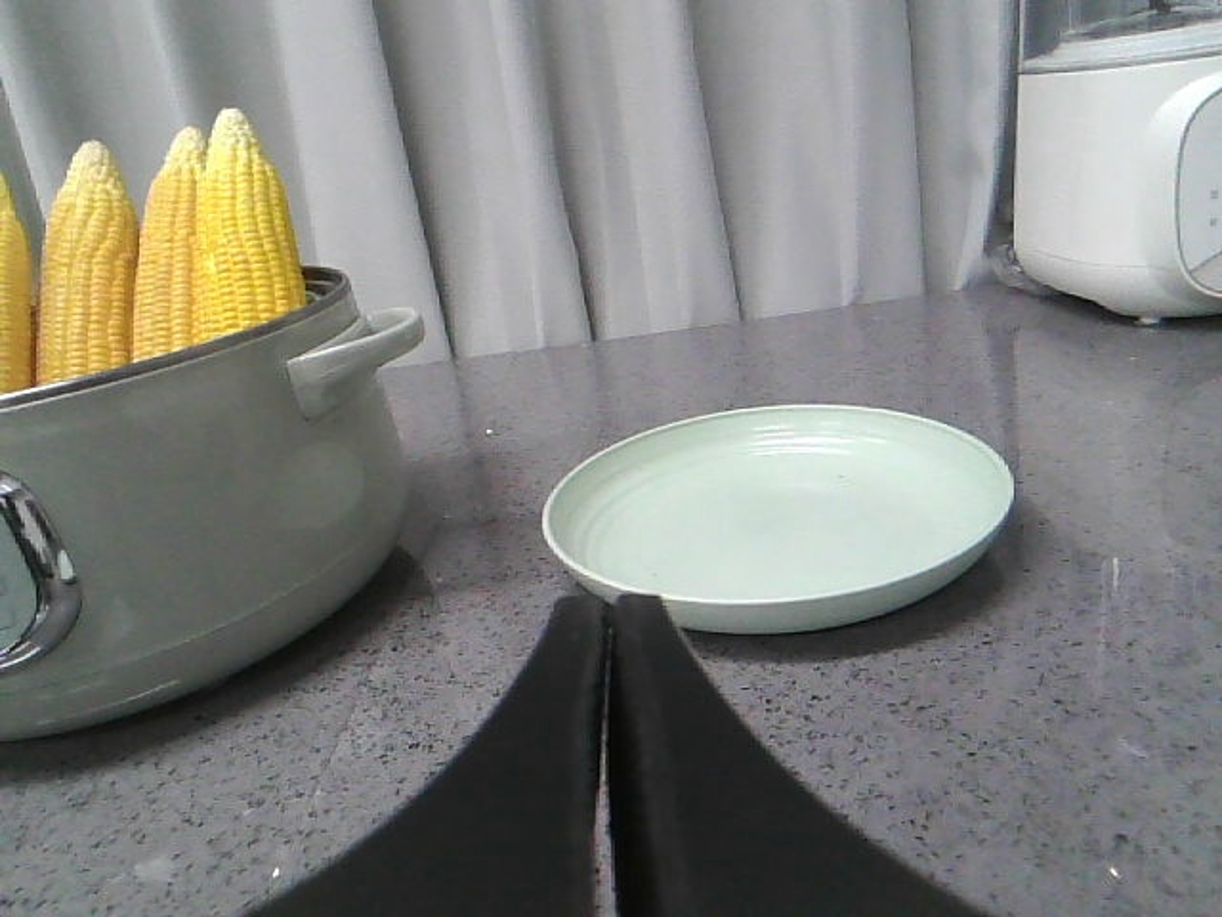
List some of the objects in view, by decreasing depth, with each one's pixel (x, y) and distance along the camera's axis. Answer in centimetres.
- white curtain: [516, 174]; 77.5 cm
- white kitchen appliance: [1117, 190]; 59.4 cm
- yellow corn cob: [90, 243]; 46.4 cm
- yellow corn cob: [165, 297]; 45.2 cm
- yellow corn cob: [16, 281]; 44.8 cm
- yellow corn cob: [247, 245]; 42.8 cm
- light green plate: [808, 516]; 42.8 cm
- gray pot: [172, 522]; 33.0 cm

